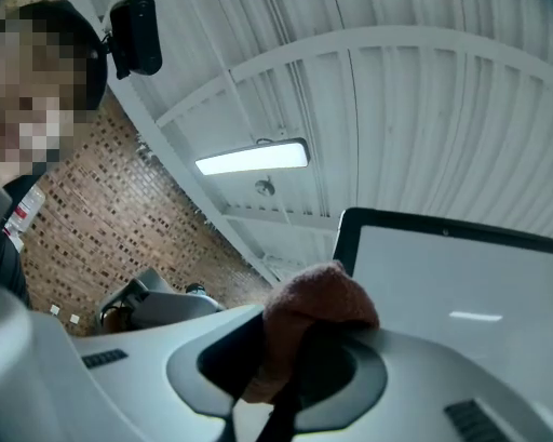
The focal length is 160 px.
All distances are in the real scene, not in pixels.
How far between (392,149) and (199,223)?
8.126 ft

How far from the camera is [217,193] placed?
255.8 cm

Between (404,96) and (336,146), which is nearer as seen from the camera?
(404,96)

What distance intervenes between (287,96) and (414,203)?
146.5 centimetres

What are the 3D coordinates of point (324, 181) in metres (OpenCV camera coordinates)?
(0.481, -0.403, 1.568)

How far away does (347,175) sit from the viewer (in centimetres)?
140.7

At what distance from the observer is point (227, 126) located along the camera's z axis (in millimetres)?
1494

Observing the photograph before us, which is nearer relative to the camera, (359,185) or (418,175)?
(418,175)

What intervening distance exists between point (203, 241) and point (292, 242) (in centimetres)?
146.1

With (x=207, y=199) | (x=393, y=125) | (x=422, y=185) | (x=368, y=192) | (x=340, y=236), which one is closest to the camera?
(x=340, y=236)

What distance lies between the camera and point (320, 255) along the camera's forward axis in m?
2.84

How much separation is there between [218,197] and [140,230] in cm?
129.2

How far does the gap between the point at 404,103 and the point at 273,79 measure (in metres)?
0.93

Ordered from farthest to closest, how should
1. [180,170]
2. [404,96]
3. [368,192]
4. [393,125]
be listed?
1. [180,170]
2. [368,192]
3. [393,125]
4. [404,96]

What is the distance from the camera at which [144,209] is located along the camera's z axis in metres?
1.60

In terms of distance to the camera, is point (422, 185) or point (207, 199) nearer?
point (422, 185)

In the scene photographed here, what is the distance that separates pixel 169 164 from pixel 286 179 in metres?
1.50

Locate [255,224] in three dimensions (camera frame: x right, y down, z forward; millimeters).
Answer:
(-371, 56, 2831)

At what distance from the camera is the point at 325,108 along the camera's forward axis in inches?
40.65

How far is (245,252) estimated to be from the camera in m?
3.31

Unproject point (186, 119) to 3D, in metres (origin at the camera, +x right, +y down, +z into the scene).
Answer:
(-1.049, -1.189, 1.581)

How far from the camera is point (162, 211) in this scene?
5.914ft

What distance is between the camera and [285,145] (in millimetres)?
969
